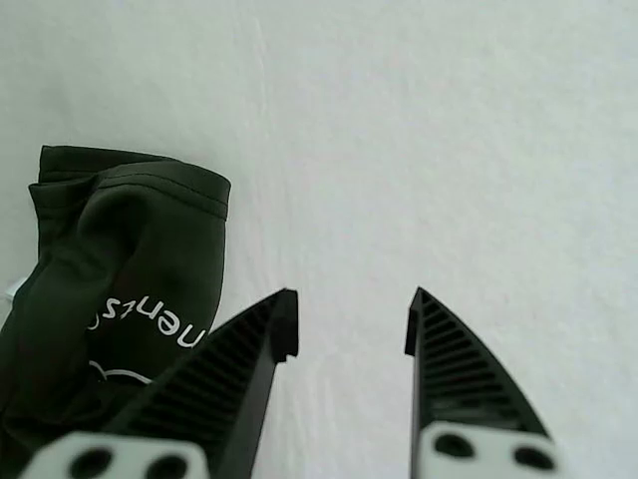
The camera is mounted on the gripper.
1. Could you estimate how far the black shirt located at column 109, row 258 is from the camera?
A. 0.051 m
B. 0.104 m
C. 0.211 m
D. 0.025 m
C
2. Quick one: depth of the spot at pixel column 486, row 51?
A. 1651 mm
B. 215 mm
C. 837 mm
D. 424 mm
B
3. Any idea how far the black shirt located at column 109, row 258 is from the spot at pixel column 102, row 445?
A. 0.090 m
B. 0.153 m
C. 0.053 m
B
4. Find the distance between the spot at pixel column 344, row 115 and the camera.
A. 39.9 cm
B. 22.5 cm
B
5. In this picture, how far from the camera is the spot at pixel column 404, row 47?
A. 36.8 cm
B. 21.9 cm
B
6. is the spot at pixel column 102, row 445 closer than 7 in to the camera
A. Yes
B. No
A
